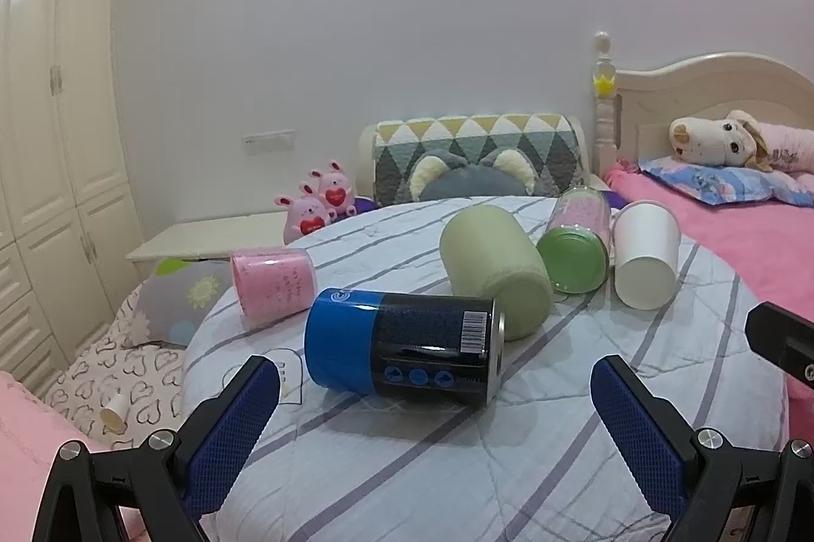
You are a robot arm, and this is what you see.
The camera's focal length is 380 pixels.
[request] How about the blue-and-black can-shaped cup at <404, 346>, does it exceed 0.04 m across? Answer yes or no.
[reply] yes
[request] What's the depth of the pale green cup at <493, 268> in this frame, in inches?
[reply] Looks like 9.9 in.
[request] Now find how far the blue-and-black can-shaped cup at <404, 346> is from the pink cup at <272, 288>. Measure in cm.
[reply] They're about 14.7 cm apart.
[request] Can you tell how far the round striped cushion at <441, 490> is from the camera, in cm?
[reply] It's 15.8 cm away.
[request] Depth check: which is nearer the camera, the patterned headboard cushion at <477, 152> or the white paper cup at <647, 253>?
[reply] The white paper cup, it seems.
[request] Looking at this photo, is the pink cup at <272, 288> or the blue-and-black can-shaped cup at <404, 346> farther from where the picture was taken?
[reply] Farther: the pink cup
